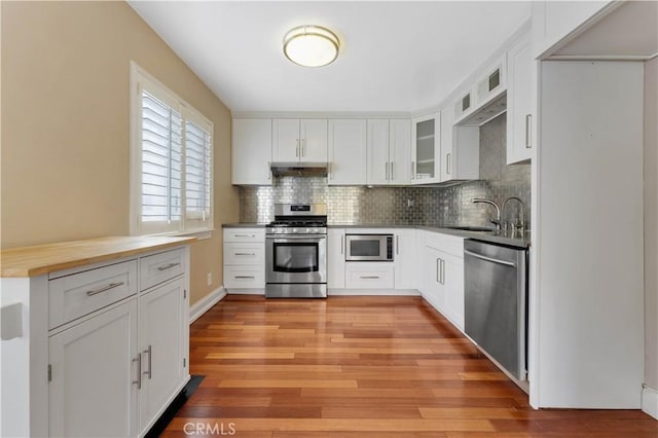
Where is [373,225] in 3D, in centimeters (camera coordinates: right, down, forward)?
(56, 8, 388)

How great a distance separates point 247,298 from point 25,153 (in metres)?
2.78

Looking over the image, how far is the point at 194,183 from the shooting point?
2.98 metres

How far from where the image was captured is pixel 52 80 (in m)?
1.44

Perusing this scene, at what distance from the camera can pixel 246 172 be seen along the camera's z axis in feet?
13.4

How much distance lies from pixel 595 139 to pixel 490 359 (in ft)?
4.94

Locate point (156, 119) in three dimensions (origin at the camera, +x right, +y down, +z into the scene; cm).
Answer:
(-127, -73, 228)

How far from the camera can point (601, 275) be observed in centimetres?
164

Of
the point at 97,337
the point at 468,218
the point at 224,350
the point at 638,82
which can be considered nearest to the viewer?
the point at 97,337

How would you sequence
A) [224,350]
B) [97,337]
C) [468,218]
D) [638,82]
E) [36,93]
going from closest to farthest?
[97,337], [36,93], [638,82], [224,350], [468,218]

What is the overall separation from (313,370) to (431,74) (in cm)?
274

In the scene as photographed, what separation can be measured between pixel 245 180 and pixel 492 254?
3105mm

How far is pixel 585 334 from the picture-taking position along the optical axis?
1.64 metres

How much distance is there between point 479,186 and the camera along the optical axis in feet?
11.4

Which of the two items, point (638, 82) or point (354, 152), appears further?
point (354, 152)

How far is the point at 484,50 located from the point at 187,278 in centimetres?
274

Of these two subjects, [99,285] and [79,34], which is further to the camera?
[79,34]

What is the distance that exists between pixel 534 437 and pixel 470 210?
8.37 feet

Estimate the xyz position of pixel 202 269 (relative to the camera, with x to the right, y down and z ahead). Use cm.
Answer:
(-132, 53, 321)

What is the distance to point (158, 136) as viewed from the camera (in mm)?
2307

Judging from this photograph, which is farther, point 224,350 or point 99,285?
point 224,350

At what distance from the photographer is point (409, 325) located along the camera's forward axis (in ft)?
9.53

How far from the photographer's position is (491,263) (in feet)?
6.66
